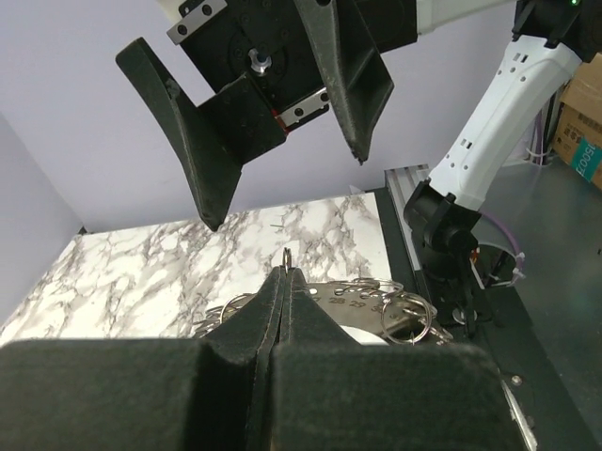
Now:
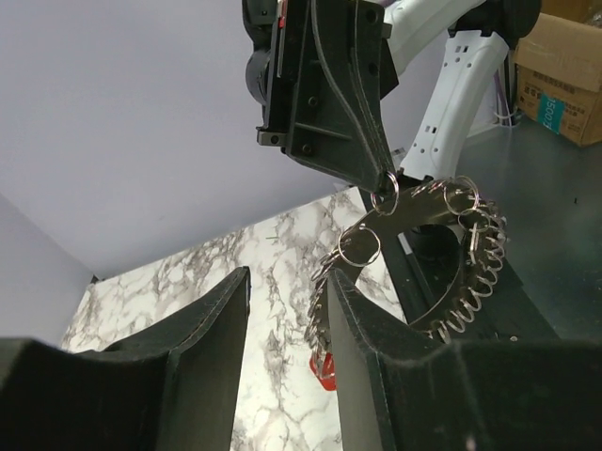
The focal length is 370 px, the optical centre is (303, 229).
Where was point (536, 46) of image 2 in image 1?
[589, 88]
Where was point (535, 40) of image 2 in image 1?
[589, 82]
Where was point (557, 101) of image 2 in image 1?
[597, 148]
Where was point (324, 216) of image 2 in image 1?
[334, 215]
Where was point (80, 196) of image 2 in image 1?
[88, 141]
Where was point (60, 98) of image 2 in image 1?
[92, 33]
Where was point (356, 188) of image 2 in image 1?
[372, 194]
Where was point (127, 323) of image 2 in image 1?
[108, 281]
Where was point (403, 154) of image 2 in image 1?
[426, 169]
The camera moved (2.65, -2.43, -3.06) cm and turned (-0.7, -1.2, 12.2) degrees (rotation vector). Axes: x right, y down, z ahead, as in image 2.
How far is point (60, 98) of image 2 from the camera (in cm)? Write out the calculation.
In image 1: (92, 33)
Lens distortion: small
Without the rotation = (92, 33) rotated by (0.7, 1.2, -12.2) degrees = (64, 78)
Parallax in y = 78 - 98 = -20 px
Pixels from centre = 78 - 229 = -151 px
Depth = (focal length · move down - pixels from centre · move ahead) / parallax = (370 · (-2.43) - (-151) · (-3.06)) / (-20) = (-899.1 - 462.06) / (-20) = -1361.16 / (-20) = 68.1 cm
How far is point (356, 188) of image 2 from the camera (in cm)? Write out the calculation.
In image 1: (372, 194)
Lens distortion: small
Without the rotation = (372, 194) rotated by (0.7, 1.2, -12.2) degrees = (371, 175)
Parallax in x = 371 - 356 = 15 px
Pixels from centre = 371 - 303 = 68 px
Depth = (focal length · move right - pixels from centre · move ahead) / parallax = (370 · 2.65 - 68 · (-3.06)) / 15 = (980.5 - (-208.08)) / 15 = 1188.58 / 15 = 79.2 cm
